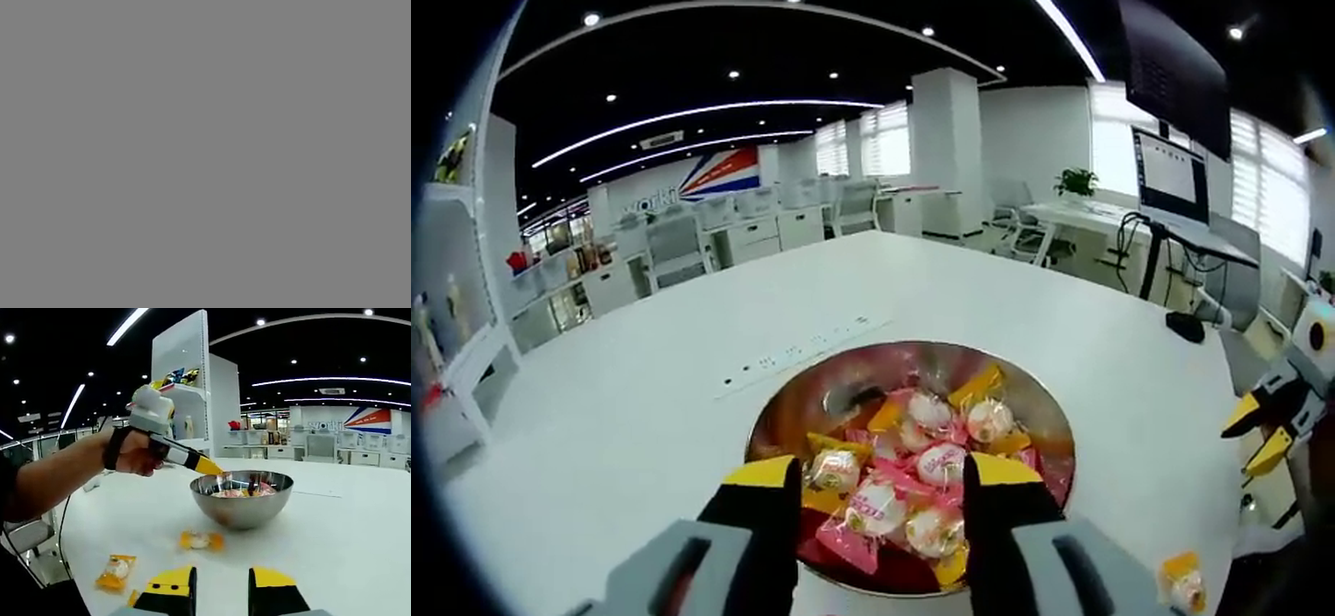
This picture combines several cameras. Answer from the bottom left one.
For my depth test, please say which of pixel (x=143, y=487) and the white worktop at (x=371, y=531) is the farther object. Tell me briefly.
Pixel (x=143, y=487) lies farther out.
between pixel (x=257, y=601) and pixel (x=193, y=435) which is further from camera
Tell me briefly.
Probably pixel (x=193, y=435).
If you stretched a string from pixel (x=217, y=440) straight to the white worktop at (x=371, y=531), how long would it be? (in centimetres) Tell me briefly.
approx 297.4 centimetres
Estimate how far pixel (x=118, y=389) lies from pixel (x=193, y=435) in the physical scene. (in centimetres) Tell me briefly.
Best guess: 481.3 centimetres.
